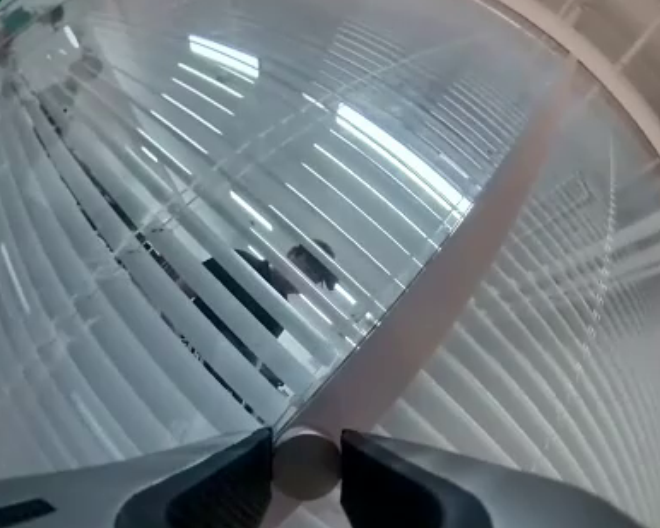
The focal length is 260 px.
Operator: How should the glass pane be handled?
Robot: Gently, without knocking it
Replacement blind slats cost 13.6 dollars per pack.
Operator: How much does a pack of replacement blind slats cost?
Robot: A pack of replacement blind slats costs 13.6 dollars.
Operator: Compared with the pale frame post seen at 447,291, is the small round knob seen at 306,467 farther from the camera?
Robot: No
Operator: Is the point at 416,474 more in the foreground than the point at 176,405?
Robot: Yes
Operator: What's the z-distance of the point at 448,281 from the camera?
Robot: 148 millimeters
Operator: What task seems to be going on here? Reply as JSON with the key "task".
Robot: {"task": "gripping a round knob-like part by a glass pane, perhaps to move the pane"}
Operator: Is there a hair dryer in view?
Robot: No, there is no hair dryer in view.
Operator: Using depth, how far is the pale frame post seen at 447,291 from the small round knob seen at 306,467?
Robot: 119 millimeters
